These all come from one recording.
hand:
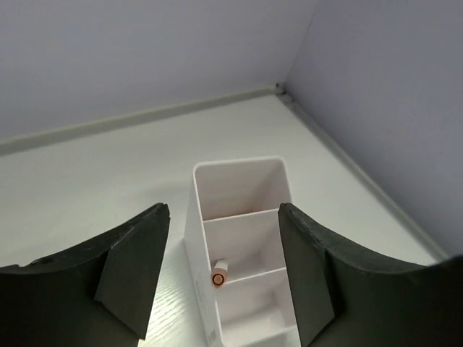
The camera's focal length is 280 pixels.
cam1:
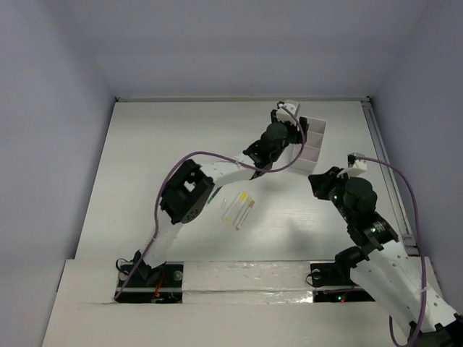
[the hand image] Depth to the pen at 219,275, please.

That's 9.2 in.

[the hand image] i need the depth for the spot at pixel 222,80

Estimated at 21.7 in.

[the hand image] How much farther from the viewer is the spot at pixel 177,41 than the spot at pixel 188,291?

I'd say 4.8 in.

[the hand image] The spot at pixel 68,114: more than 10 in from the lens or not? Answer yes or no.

Yes

